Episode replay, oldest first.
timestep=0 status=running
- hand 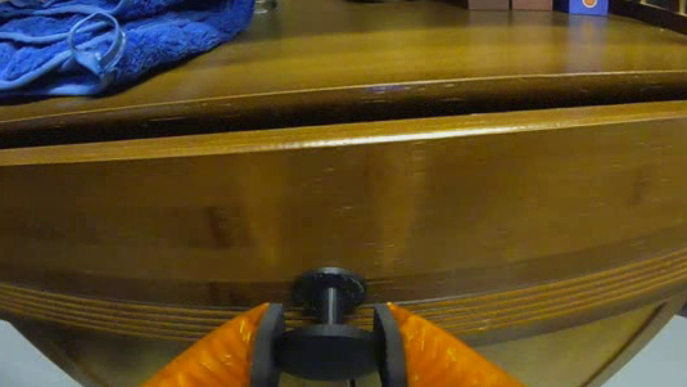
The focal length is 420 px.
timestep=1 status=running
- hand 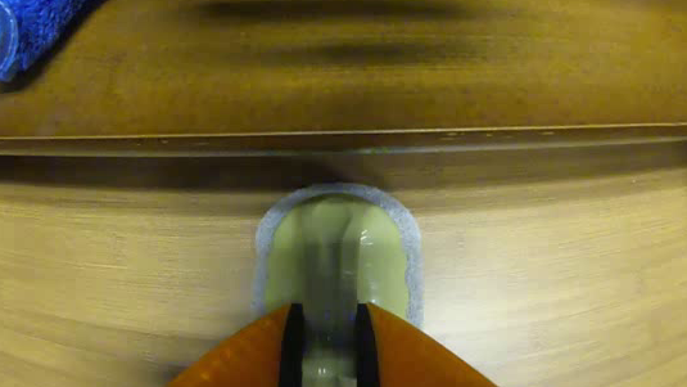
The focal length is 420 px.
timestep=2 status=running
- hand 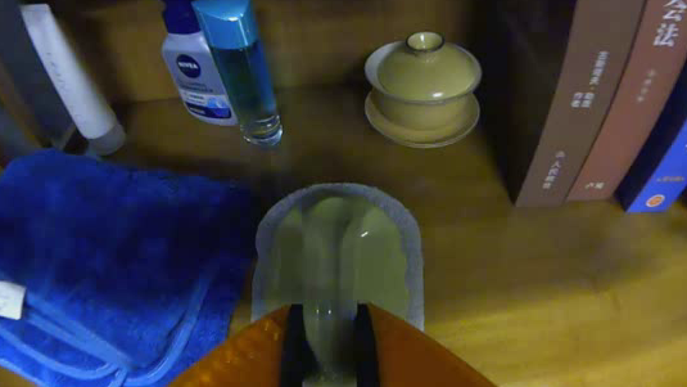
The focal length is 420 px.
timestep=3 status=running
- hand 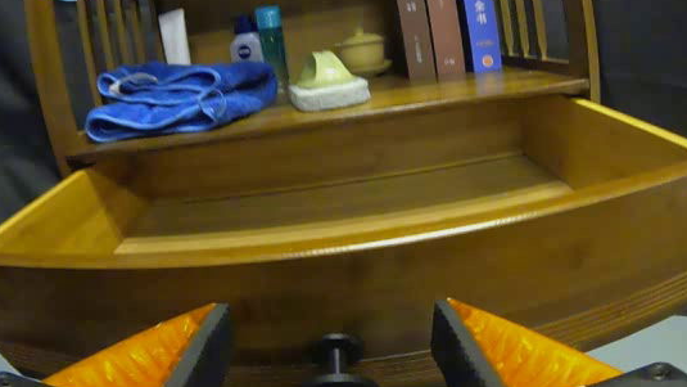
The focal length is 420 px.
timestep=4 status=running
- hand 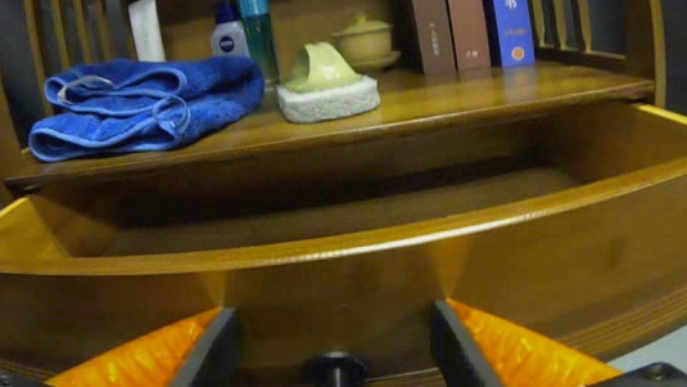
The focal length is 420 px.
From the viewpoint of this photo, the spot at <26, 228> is ten inches away.
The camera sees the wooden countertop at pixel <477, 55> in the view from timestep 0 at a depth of seven inches.
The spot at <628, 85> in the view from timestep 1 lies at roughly four inches from the camera.
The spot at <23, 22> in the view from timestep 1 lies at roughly three inches from the camera.
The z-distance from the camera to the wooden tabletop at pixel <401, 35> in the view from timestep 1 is four inches.
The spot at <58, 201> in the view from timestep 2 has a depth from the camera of eight inches.
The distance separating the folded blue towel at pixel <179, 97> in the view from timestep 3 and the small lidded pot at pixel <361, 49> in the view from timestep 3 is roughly eleven inches.
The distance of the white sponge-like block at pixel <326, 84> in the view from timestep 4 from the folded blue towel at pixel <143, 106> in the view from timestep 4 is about six inches.
